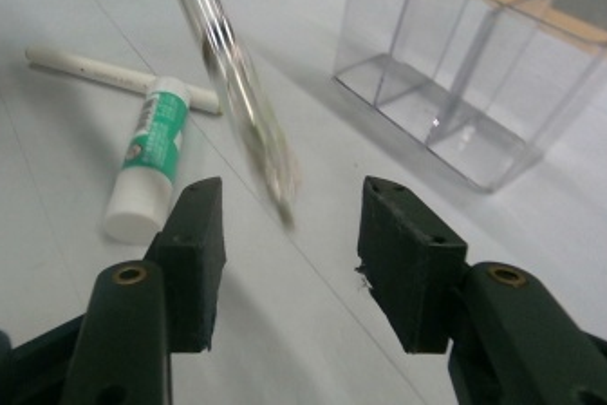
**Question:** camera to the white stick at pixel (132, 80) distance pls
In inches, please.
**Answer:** About 9.8 in.

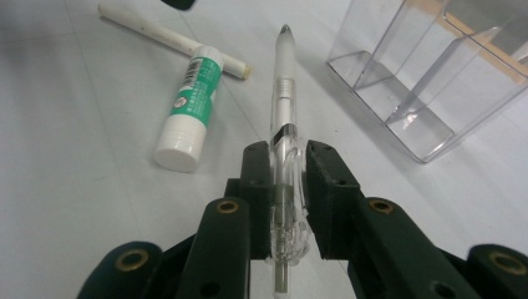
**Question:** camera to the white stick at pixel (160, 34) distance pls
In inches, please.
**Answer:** About 8.9 in.

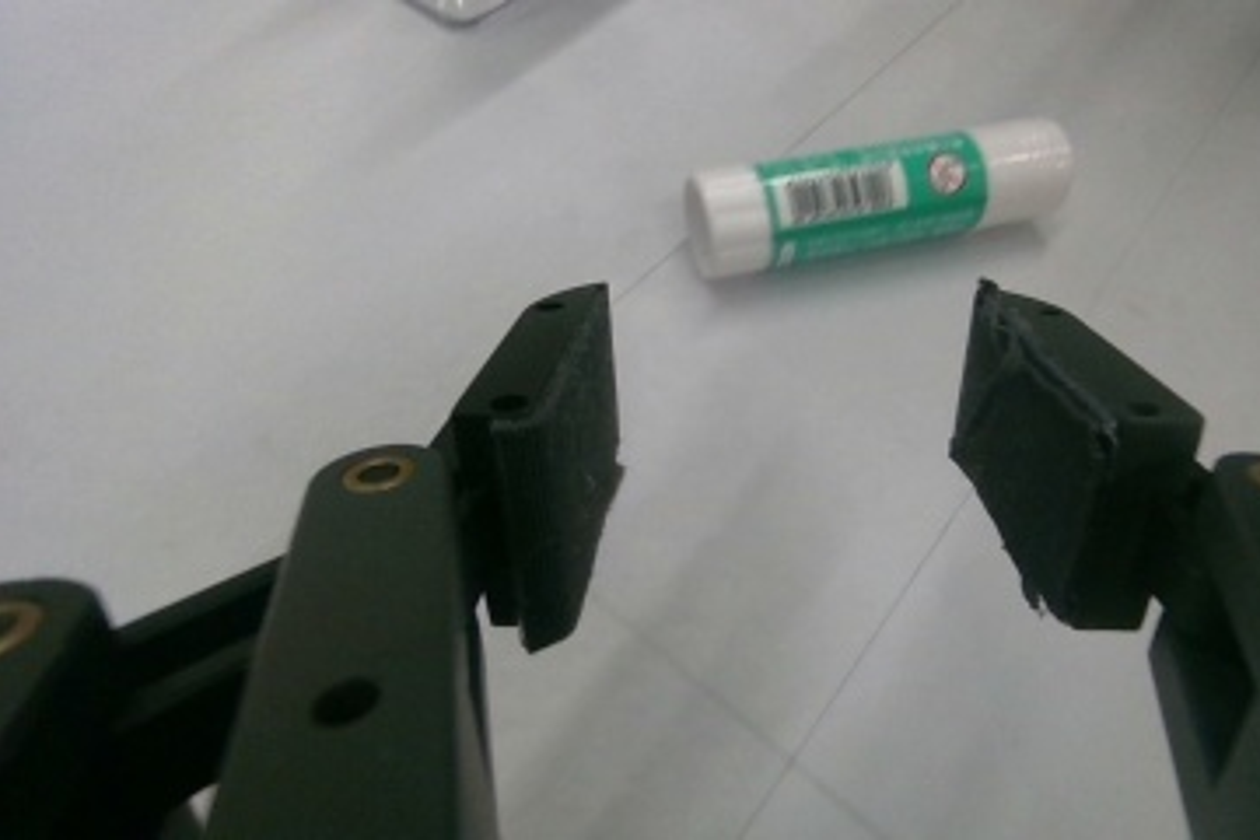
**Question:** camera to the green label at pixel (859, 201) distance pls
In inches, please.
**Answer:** About 7.0 in.

